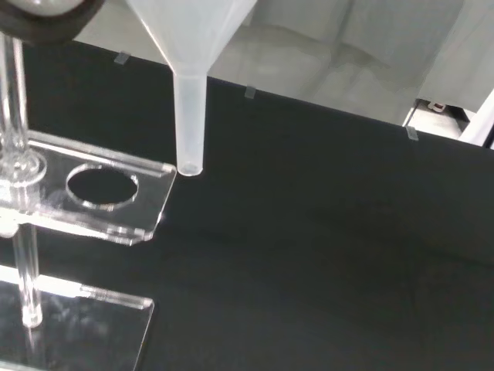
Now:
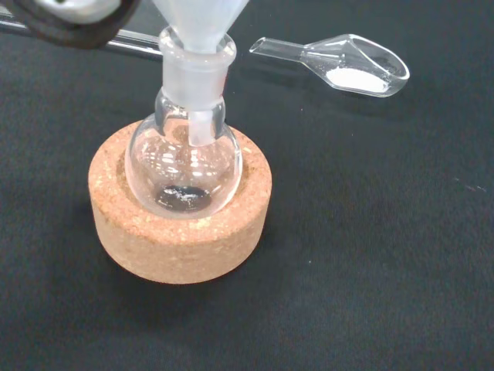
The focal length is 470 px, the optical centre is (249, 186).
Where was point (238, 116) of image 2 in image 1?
out of view
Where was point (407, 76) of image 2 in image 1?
out of view
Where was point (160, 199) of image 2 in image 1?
out of view
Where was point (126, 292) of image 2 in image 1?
out of view
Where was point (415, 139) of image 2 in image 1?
out of view
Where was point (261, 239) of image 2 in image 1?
out of view
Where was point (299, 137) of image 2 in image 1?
out of view
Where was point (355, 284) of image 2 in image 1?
out of view
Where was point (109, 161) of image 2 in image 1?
out of view
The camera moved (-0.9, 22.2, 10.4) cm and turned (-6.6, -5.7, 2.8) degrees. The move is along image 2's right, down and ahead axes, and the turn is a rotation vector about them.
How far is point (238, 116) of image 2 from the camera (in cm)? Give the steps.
Match in image 1: out of view, so can't triangulate
Depth by eye ≈ 28.3 cm
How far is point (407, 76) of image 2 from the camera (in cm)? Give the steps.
Match in image 1: out of view, so can't triangulate
Depth by eye ≈ 30.9 cm
